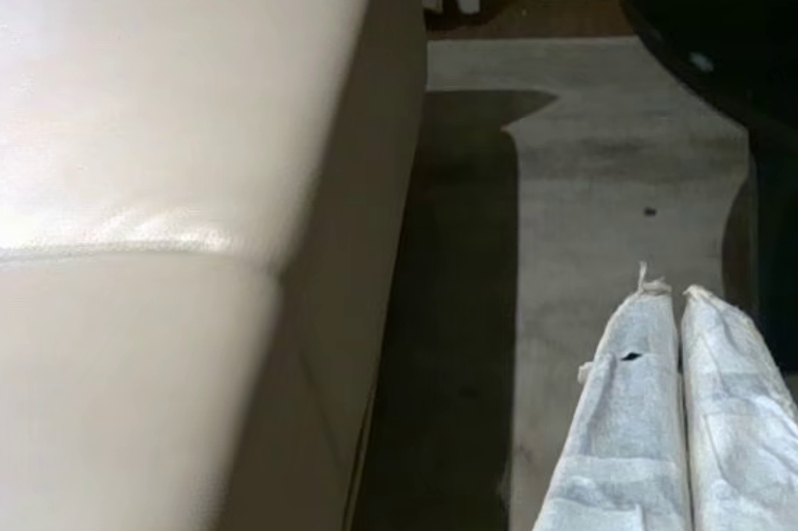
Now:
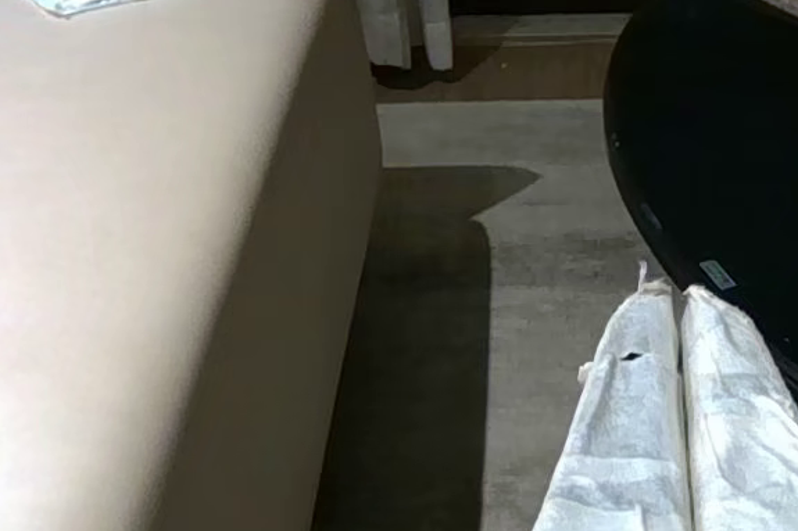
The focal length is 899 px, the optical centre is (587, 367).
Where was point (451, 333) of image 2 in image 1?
[486, 213]
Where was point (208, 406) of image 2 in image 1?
[338, 155]
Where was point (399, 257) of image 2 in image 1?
[438, 157]
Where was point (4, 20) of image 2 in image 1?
out of view
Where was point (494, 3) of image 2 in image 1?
out of view
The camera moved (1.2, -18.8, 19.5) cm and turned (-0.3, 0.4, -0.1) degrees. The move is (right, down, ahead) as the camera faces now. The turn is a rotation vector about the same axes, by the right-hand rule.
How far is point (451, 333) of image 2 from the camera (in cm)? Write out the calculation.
In image 1: (486, 213)
Lens distortion: small
Corrected for the turn = (486, 213) rotated by (0.3, -0.4, 0.1) degrees = (480, 208)
Parallax in y = 208 - 333 = -125 px
Pixels from centre = 208 - 367 = -159 px
Depth = (focal length · move down - pixels from centre · move ahead) / parallax = (899 · (-18.8) - (-159) · 19.5) / (-125) = (-16901.2 - (-3100.5)) / (-125) = -13800.7 / (-125) = 110.4 cm
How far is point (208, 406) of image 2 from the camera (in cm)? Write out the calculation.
In image 1: (338, 155)
Lens distortion: small
Corrected for the turn = (338, 155) rotated by (0.3, -0.4, 0.1) degrees = (331, 149)
Parallax in y = 149 - 406 = -257 px
Pixels from centre = 149 - 367 = -218 px
Depth = (focal length · move down - pixels from centre · move ahead) / parallax = (899 · (-18.8) - (-218) · 19.5) / (-257) = (-16901.2 - (-4251)) / (-257) = -12650.2 / (-257) = 49.2 cm
